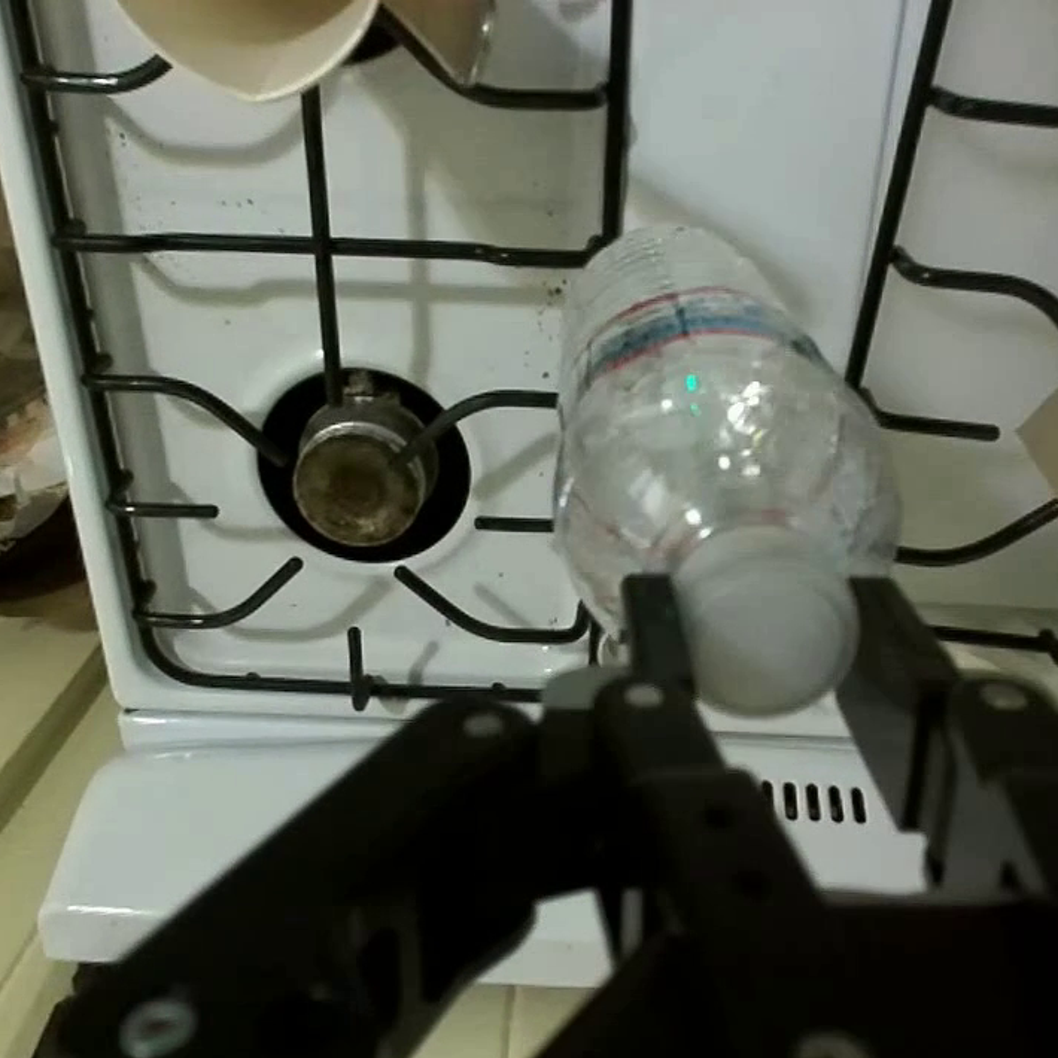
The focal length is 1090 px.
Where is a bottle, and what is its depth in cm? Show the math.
Pixel: (721, 482)
Edges: (575, 585), (834, 371)
Apparent size = sqrt((834 - 575)^2 + (585 - 371)^2) = 336 px
Actual size ≈ 5.9 cm
Distance from the camera = focal length * actual size / apparent size = 1090 * 5.9 / 336 = 19.1 cm
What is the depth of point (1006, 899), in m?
0.10
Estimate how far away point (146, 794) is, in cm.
54.1
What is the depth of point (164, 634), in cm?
55.8
